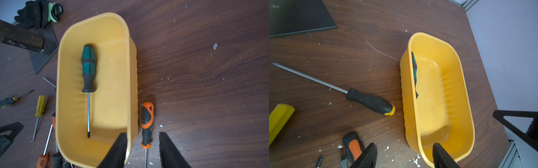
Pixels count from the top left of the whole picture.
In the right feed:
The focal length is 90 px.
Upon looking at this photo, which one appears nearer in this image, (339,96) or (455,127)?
(339,96)

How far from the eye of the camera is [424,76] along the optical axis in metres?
0.266

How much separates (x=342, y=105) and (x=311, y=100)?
42 mm

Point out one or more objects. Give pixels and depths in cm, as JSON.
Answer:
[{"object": "yellow cap", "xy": [390, 111], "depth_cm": 17.7}]

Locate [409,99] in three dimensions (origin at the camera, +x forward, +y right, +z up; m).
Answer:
(0.172, 0.011, -0.015)

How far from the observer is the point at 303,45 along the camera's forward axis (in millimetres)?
153

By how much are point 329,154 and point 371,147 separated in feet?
0.364

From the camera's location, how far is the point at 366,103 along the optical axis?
6.47 inches

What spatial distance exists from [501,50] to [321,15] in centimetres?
69.0

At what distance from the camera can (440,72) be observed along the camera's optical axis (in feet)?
0.969

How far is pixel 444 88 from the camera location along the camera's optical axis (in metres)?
0.287

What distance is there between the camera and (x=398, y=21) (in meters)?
0.265

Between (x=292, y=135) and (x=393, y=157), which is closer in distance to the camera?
(x=292, y=135)

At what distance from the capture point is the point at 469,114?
236 millimetres

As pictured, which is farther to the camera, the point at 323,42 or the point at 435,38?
the point at 435,38

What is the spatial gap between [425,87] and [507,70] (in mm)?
483

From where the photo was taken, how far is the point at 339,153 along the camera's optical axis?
0.148 metres

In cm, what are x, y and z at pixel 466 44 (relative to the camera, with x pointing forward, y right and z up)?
(44.4, 29.4, 20.3)
